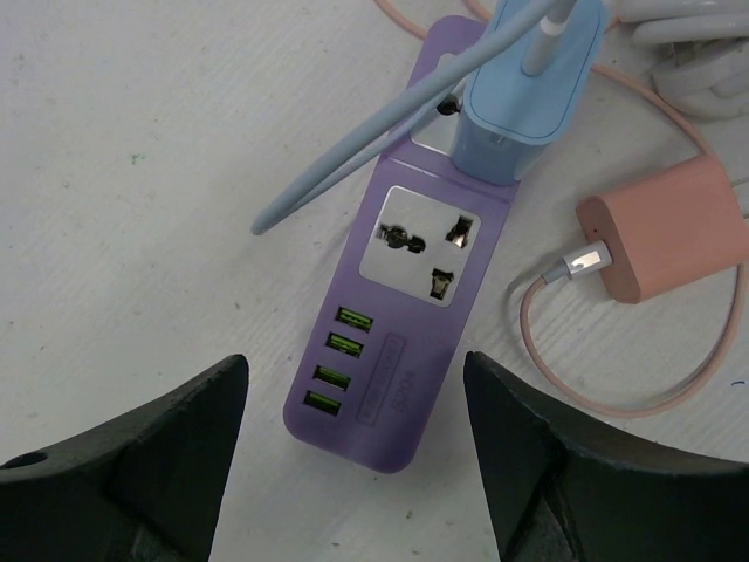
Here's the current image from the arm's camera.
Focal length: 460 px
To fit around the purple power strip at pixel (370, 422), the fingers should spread 4.7 cm.
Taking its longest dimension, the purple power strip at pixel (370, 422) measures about 10.6 cm.
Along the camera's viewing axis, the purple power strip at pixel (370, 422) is 15.5 cm out.
